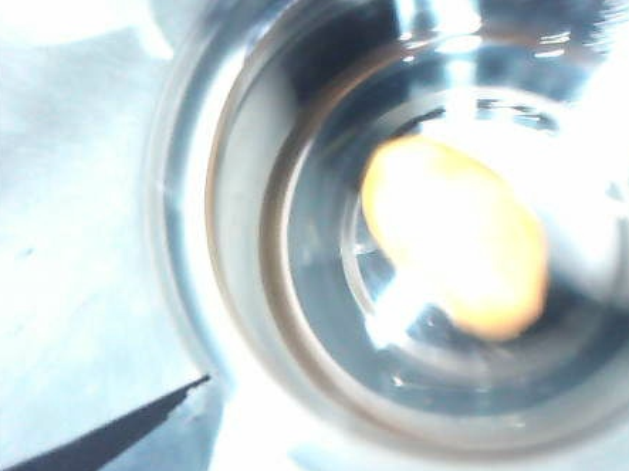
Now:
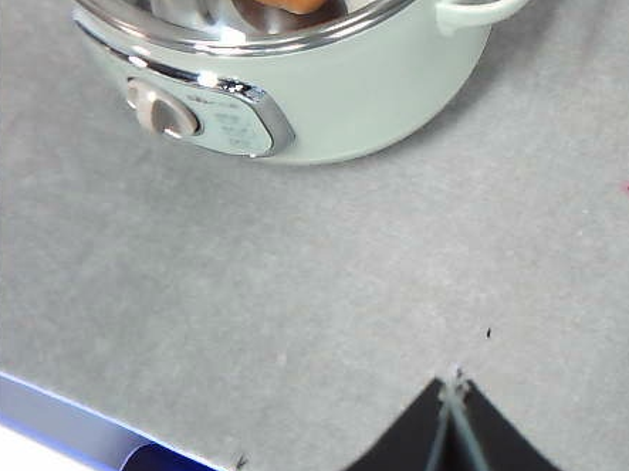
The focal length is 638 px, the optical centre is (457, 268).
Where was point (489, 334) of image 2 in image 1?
out of view
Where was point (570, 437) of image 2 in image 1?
out of view
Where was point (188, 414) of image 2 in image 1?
out of view
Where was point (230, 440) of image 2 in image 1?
out of view
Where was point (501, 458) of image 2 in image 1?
on the gripper
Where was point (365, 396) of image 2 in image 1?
out of view
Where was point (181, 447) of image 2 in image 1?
out of view
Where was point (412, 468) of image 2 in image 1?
on the gripper
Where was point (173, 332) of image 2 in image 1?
out of view
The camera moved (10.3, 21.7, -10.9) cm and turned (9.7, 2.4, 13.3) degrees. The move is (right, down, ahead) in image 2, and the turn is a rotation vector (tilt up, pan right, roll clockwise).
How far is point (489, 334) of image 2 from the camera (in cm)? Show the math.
In image 1: out of view, so can't triangulate
Depth ≈ 39.3 cm
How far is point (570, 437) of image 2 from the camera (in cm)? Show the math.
In image 1: out of view, so can't triangulate
Depth ≈ 37.5 cm
